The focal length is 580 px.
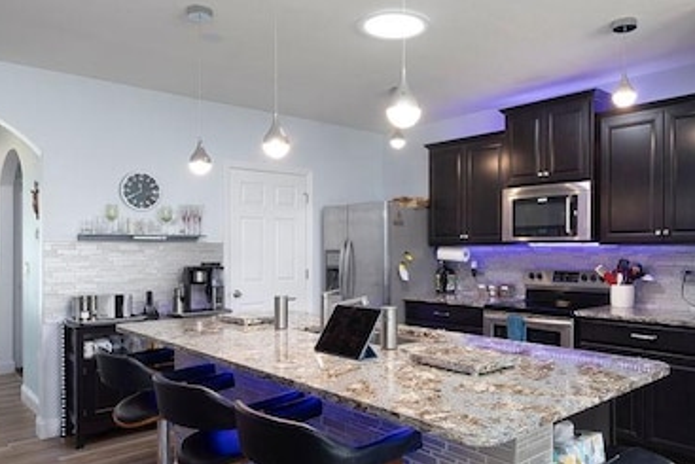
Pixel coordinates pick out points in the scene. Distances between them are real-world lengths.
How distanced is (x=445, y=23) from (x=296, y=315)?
1.92 m

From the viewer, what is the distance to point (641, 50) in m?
3.73

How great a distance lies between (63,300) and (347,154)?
305cm

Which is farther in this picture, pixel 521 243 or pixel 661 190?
pixel 521 243

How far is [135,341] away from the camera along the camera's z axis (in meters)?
4.43

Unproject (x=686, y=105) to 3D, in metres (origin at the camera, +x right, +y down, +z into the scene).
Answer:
(2.19, -0.82, 3.63)

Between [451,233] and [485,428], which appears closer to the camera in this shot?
[485,428]

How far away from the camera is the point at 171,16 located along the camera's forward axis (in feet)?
11.1

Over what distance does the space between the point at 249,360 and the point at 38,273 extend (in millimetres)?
3164

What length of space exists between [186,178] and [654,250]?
3.81m

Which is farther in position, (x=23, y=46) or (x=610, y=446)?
(x=23, y=46)

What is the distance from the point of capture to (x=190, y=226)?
16.7 ft

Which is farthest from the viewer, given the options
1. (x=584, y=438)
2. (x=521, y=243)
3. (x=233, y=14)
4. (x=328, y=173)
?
(x=328, y=173)

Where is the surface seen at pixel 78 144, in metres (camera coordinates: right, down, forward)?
(-1.99, -0.64, 4.62)

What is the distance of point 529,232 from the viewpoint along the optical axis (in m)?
4.53

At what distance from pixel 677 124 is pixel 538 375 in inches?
105

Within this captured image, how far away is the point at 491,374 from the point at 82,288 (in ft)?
11.9

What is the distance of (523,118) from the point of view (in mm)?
4612

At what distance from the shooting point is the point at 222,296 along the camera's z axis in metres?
5.00

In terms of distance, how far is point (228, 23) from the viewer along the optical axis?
3.46 meters

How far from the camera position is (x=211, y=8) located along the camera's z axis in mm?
3255

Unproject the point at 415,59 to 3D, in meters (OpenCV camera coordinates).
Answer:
(0.48, -1.16, 4.00)

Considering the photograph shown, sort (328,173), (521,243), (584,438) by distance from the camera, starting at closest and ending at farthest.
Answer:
1. (584,438)
2. (521,243)
3. (328,173)
